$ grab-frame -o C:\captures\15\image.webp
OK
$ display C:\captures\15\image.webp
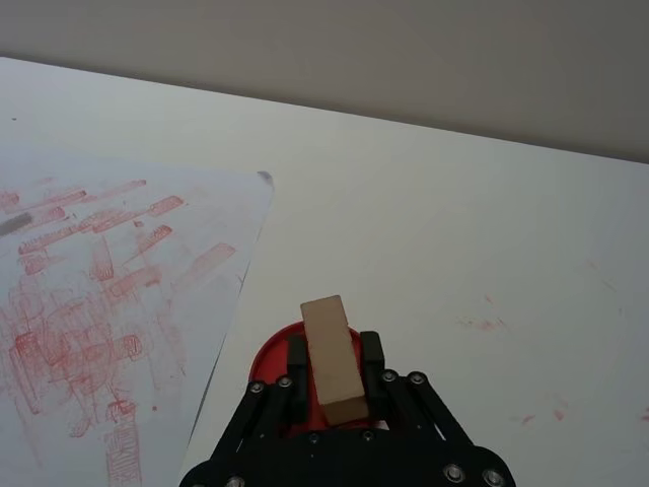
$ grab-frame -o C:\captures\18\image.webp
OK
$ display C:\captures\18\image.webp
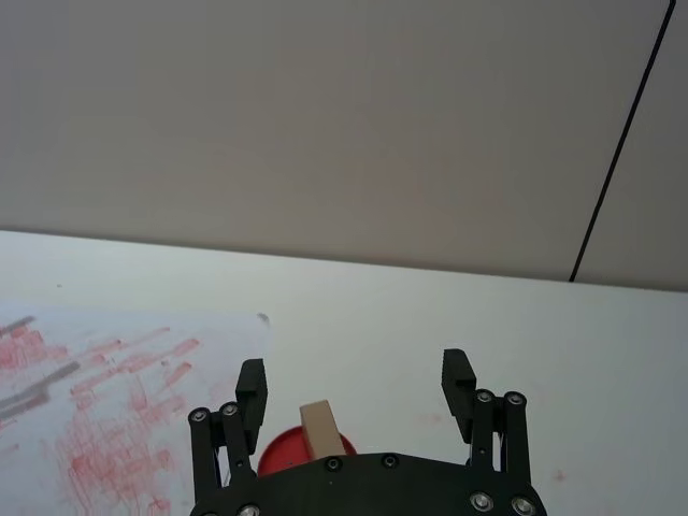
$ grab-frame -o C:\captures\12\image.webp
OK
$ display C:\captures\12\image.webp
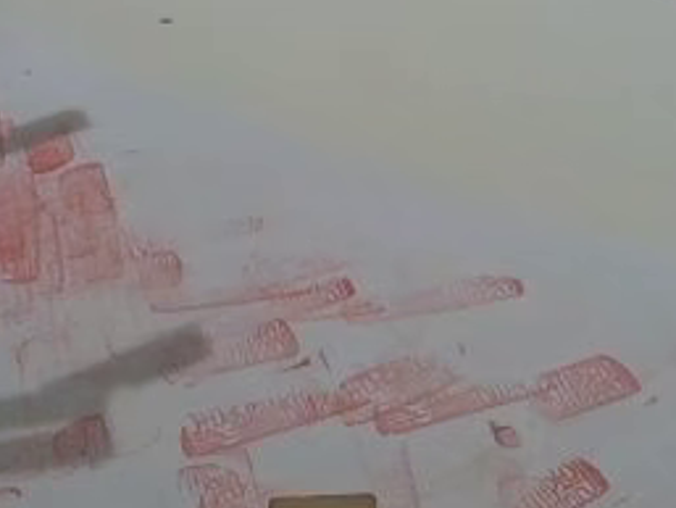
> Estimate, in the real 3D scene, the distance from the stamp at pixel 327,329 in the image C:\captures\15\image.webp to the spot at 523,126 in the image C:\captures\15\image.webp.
They're about 10.0 in apart.
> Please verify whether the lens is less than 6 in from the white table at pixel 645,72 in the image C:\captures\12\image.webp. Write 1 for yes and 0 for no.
0
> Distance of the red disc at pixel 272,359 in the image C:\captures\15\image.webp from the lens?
7.4 in.
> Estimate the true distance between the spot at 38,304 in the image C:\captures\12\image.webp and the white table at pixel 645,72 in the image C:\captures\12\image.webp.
About 6.8 in apart.
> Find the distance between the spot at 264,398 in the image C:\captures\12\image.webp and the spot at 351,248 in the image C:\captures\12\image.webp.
About 1.9 in.
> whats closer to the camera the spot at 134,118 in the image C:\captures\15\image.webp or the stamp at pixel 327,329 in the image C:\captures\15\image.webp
The stamp at pixel 327,329 in the image C:\captures\15\image.webp, it seems.
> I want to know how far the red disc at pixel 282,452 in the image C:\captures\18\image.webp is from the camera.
10.7 in or so.
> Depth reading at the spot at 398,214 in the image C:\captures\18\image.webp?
Around 16.4 in.
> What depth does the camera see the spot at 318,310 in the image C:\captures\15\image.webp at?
I'd say 6.7 in.
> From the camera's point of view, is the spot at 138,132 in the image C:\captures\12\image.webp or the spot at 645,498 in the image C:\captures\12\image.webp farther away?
The spot at 138,132 in the image C:\captures\12\image.webp is the more distant one.
